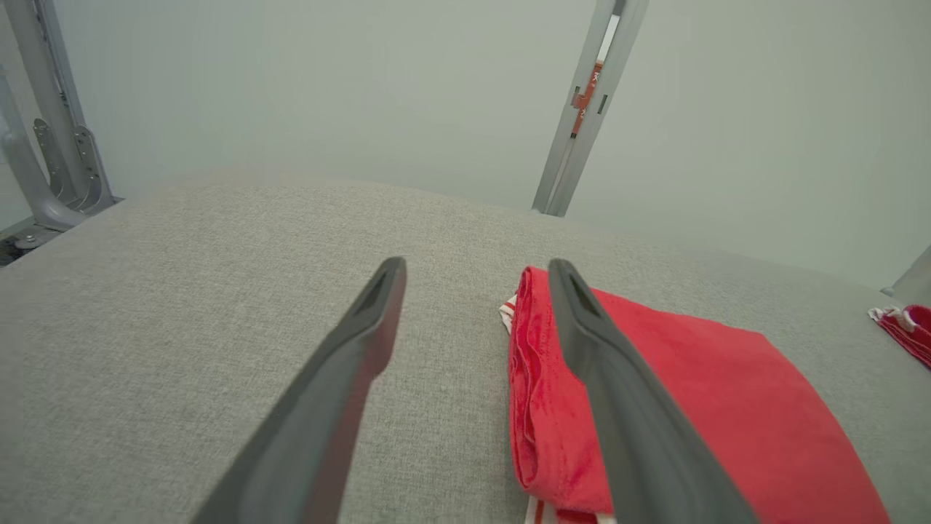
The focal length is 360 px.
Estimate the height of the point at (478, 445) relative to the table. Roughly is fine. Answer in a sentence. Its height is 0 in.
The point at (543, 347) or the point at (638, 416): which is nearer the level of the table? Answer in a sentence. The point at (543, 347) is lower.
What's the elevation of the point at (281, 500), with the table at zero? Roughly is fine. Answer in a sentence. It's 5 in up.
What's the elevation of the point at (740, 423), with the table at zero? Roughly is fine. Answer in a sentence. Its height is 1 in.
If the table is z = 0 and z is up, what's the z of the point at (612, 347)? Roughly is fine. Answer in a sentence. It's 5 in up.
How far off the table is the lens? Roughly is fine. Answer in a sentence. It's 8 in up.
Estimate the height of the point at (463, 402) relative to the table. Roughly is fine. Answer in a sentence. Its height is 0 in.
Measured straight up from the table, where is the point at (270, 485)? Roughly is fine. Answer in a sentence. It's 5 in up.
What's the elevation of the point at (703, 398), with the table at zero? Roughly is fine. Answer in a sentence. Its height is 1 in.
